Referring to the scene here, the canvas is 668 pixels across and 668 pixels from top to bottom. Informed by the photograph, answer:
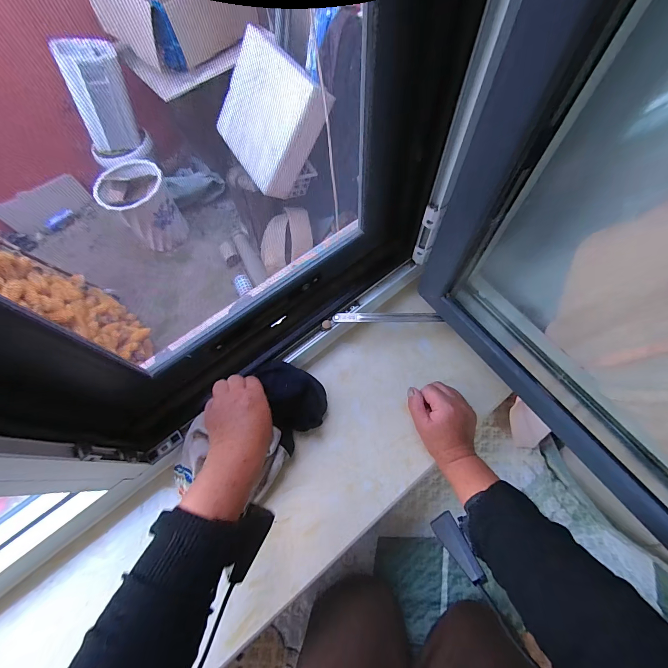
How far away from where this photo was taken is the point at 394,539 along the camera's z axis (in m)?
0.549

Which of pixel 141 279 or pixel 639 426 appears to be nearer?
pixel 639 426

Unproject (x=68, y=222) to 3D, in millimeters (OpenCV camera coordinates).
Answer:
(-1580, -662, 1893)

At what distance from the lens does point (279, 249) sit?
1.434m

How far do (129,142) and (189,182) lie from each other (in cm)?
34.6

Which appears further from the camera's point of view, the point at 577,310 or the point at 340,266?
the point at 340,266

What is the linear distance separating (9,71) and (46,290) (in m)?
1.480

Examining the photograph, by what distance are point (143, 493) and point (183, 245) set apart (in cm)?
165.0

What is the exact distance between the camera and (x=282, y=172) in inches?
50.58

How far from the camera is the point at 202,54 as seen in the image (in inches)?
52.84

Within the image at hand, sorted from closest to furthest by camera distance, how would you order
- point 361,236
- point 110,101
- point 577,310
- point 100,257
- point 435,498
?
point 577,310
point 361,236
point 435,498
point 110,101
point 100,257

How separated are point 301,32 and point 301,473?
1667 millimetres

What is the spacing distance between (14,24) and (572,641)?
2.903 m

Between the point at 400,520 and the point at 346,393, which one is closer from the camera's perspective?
the point at 346,393

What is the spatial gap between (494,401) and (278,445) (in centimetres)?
31.6

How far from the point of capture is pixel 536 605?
267 mm

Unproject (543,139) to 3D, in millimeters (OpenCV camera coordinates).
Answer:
(168, -157, 256)

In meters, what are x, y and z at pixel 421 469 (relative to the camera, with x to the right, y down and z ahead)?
(0.122, 0.189, 0.442)

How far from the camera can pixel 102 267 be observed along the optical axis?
179.7cm

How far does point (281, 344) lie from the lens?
0.480 metres

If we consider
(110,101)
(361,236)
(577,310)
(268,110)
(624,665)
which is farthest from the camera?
(110,101)

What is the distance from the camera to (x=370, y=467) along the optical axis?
0.443 m

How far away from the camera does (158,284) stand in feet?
5.902
